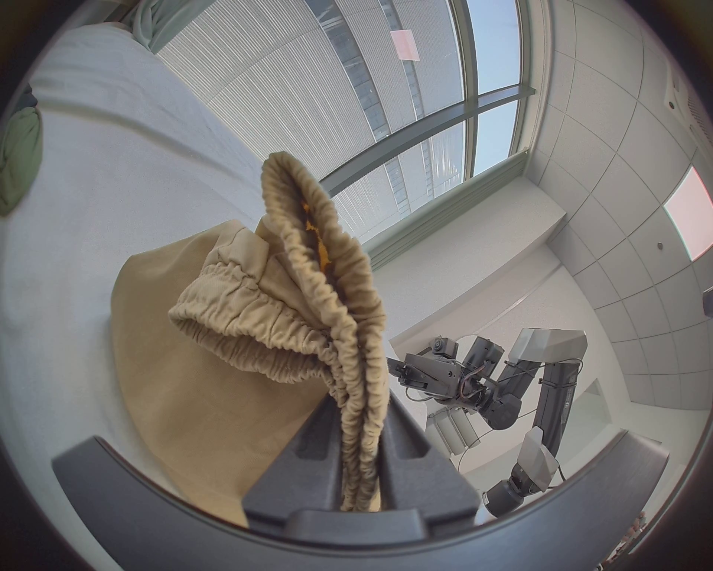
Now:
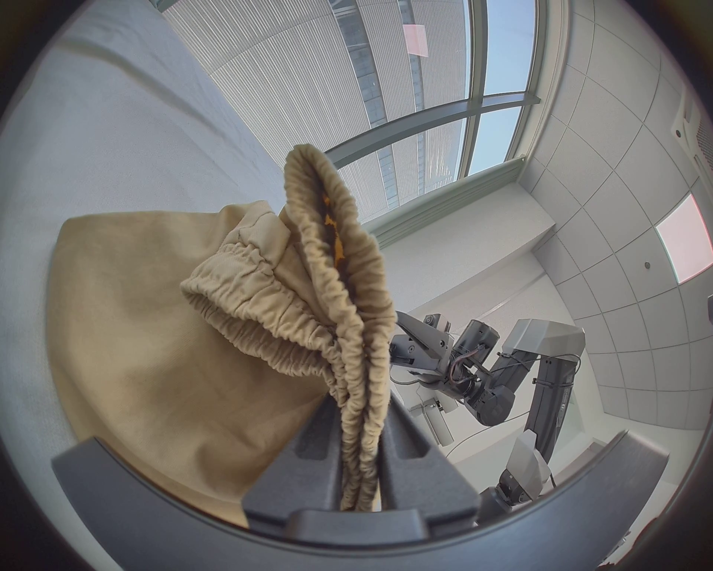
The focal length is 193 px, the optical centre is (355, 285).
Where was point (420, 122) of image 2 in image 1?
[423, 129]
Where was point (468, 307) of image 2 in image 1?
[489, 305]
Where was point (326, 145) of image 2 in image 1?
[334, 158]
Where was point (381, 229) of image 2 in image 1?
[396, 237]
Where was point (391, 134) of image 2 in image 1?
[398, 145]
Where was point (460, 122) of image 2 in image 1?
[460, 124]
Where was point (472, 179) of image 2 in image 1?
[479, 179]
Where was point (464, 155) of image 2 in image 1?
[468, 156]
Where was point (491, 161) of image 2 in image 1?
[495, 158]
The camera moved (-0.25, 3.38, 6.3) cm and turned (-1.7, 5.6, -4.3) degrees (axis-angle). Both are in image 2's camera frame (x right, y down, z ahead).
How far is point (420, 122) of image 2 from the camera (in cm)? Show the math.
Match in image 1: (423, 129)
Lens distortion: too large to triangulate
Depth by eye ≈ 107.2 cm
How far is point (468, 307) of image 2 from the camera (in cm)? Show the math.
Match in image 1: (489, 305)
Lens distortion: too large to triangulate
Depth by eye ≈ 240.4 cm
